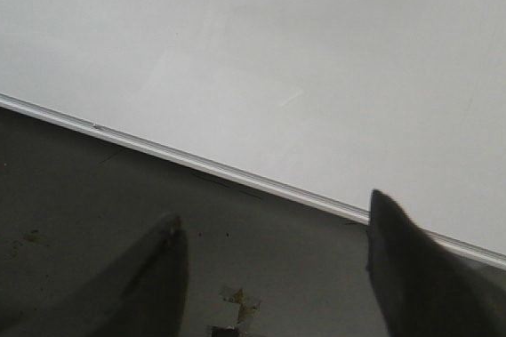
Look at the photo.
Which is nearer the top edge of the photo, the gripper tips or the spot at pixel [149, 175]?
the spot at pixel [149, 175]

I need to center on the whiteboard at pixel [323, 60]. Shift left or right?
right

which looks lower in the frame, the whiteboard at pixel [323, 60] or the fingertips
the fingertips

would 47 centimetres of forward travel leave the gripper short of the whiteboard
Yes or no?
no

